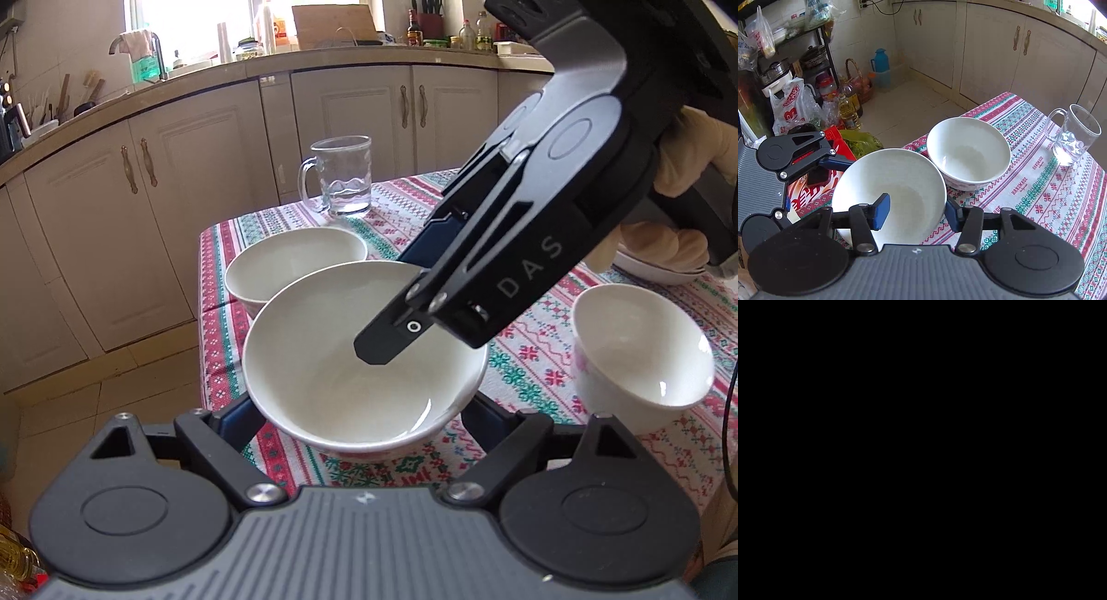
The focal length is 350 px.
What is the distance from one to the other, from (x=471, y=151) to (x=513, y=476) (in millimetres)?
1274

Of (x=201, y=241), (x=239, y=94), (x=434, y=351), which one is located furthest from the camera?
(x=239, y=94)

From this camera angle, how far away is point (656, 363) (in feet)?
0.611

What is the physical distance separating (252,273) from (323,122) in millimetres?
797

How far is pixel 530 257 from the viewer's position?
0.242 feet

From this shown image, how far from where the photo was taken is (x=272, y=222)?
456 mm

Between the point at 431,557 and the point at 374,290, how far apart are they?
14.8cm

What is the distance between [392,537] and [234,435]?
8.3cm

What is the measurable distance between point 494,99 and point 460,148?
0.247 meters

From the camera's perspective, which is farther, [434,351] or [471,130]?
[471,130]

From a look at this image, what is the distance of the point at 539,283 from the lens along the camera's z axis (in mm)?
76

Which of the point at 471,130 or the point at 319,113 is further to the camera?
the point at 471,130

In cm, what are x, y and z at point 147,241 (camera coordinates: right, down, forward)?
(-63.7, -20.1, 84.1)

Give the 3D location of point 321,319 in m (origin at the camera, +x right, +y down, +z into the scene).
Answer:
(-0.023, 0.004, 0.180)

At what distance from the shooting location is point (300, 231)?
298mm

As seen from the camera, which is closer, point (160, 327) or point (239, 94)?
point (239, 94)

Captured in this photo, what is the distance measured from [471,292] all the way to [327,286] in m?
0.111

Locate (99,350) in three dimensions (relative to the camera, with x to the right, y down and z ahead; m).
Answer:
(-0.924, 0.138, 0.926)

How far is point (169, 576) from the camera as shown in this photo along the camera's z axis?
3.3 cm

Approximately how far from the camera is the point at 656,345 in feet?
0.619

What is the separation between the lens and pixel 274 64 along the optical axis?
699 mm

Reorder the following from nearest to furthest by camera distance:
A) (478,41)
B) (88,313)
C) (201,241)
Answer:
(201,241)
(88,313)
(478,41)

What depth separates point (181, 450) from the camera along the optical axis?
82mm
